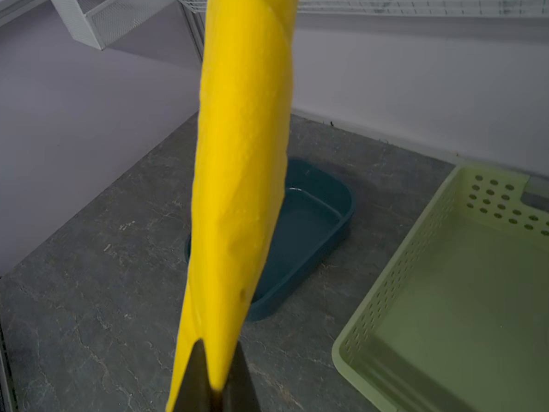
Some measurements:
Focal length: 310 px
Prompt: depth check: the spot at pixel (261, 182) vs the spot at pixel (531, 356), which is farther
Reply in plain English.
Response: The spot at pixel (531, 356) is deeper.

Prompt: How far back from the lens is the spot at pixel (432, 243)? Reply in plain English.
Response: The spot at pixel (432, 243) sits about 464 millimetres away.

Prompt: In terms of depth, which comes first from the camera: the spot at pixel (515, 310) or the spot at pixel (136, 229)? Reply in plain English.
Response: The spot at pixel (515, 310) is the nearer one.

